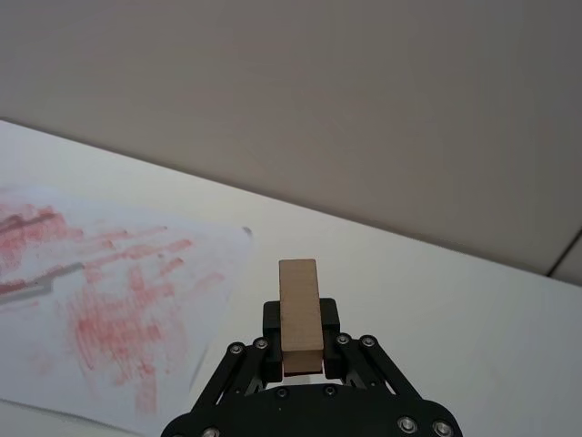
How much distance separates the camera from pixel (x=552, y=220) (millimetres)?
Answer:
340 mm
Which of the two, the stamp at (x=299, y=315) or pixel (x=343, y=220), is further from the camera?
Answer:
pixel (x=343, y=220)
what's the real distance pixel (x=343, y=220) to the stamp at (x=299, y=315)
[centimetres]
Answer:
25.6 cm
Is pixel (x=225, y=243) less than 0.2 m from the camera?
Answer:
nope
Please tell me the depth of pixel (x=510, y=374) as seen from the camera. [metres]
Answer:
0.280 m
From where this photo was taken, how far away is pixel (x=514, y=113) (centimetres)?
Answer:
29.5 cm
